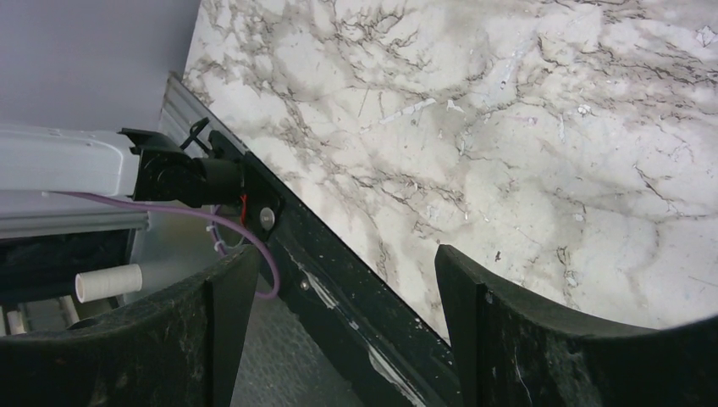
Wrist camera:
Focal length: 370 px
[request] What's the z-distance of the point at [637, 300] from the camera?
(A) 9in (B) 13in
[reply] A
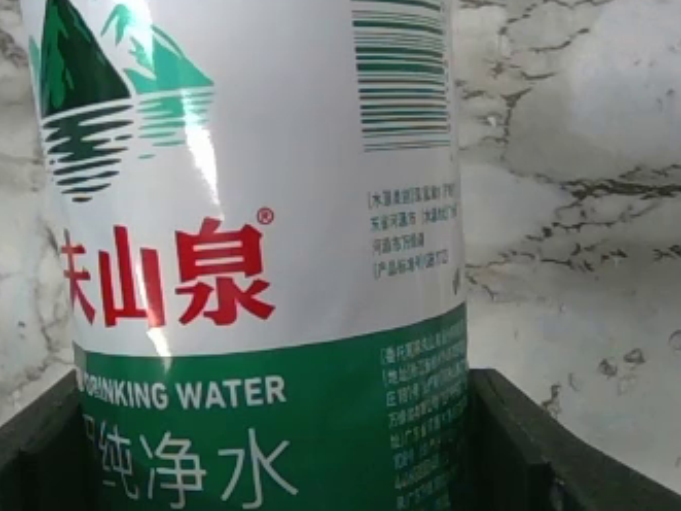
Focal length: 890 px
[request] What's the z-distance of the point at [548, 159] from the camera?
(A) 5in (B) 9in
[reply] B
